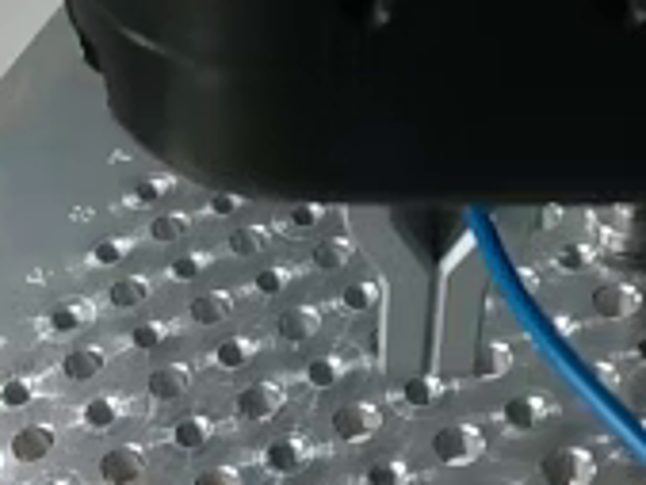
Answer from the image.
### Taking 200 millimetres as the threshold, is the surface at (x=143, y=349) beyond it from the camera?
Yes

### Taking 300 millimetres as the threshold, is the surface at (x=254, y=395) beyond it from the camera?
No

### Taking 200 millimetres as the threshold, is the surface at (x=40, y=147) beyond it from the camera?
Yes

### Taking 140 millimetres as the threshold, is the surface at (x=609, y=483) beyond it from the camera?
Yes

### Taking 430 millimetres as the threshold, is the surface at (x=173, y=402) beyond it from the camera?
No

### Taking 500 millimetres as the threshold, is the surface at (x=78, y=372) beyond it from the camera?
No

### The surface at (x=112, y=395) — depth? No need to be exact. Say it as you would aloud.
Two hundred thirty-two millimetres

